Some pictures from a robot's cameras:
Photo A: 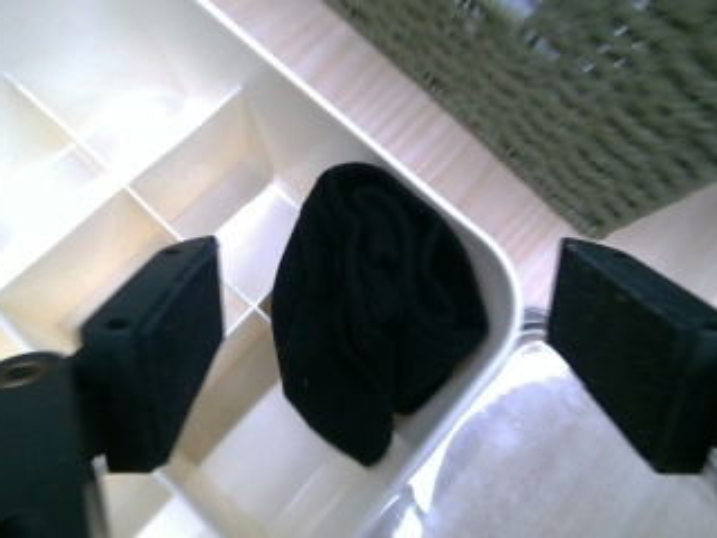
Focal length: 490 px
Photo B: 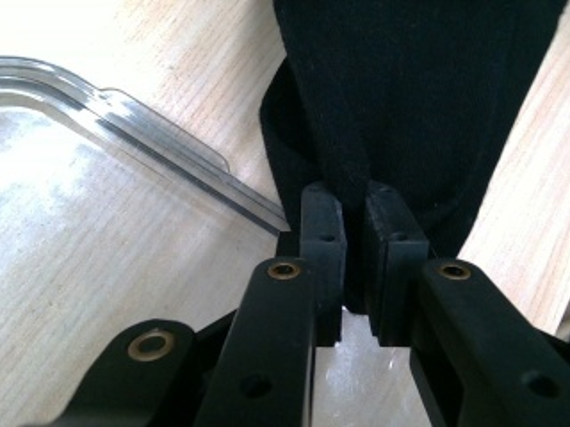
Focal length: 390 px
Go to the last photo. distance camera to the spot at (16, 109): 11.6 centimetres.
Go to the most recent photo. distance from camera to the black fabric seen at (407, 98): 13.6 centimetres.
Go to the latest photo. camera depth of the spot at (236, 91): 12.7 centimetres.
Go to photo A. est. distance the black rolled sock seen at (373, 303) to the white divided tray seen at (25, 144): 17.1 centimetres.
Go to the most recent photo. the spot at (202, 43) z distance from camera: 12.7 centimetres.
